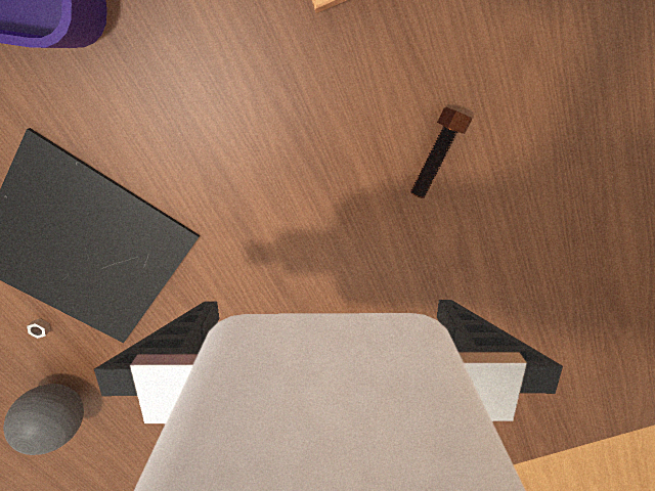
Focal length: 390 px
Question: Report the depth value at the nut at (40, 330).
Answer: Around 0.233 metres

Question: Report the depth value at the ball at (43, 419).
Answer: Around 0.224 metres

Question: Report the depth value at the bolt at (440, 148).
Answer: Around 0.180 metres

Question: Report the depth value at the spot at pixel (145, 115).
Answer: Around 0.180 metres

Question: Report the depth value at the spot at pixel (168, 261).
Answer: Around 0.212 metres

